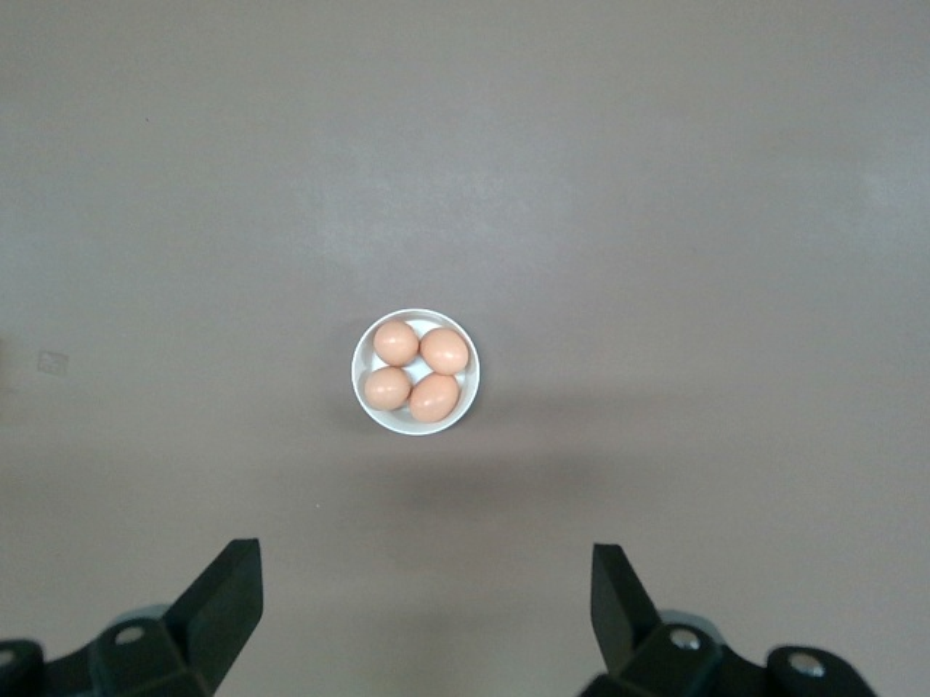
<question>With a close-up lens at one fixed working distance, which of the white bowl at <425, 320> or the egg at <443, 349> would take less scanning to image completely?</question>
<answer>the egg</answer>
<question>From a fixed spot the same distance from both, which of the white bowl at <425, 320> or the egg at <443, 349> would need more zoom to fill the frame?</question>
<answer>the egg</answer>
